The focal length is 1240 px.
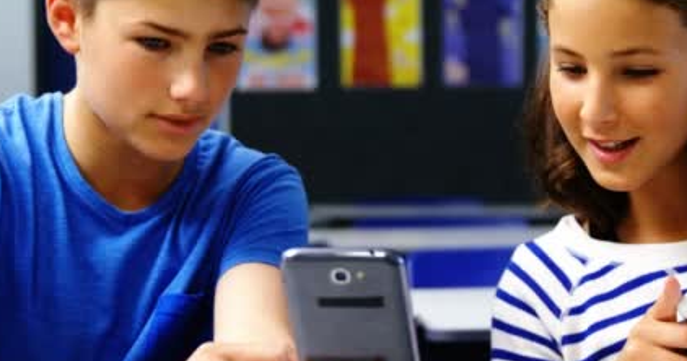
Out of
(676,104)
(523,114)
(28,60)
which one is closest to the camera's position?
(676,104)

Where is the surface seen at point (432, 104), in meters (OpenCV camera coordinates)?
(0.43, -0.36, 5.96)

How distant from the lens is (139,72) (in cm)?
152

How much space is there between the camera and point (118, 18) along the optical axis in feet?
5.03

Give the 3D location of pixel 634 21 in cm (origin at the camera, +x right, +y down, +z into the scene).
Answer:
(37, -20, 156)

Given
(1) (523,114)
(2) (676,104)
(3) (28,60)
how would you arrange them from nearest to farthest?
1. (2) (676,104)
2. (1) (523,114)
3. (3) (28,60)

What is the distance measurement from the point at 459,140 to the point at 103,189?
433 cm

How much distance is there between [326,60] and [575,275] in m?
4.27

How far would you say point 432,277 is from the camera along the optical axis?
3765 millimetres

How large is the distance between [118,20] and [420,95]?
4.48 meters

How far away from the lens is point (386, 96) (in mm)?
5950

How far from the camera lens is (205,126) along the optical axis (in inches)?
61.0

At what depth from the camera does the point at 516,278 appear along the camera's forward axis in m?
1.80

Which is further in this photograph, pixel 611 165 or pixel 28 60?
pixel 28 60

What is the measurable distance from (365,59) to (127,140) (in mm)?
4430

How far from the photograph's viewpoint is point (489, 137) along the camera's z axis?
590cm

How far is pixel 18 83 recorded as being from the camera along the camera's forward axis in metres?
5.58

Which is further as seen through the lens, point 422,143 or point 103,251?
point 422,143

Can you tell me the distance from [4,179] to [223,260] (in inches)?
11.8

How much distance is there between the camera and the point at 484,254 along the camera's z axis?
3830mm

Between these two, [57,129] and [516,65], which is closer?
[57,129]

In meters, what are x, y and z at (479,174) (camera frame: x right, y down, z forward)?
(0.64, -0.03, 5.85)

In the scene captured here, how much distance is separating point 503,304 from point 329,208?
4.06m
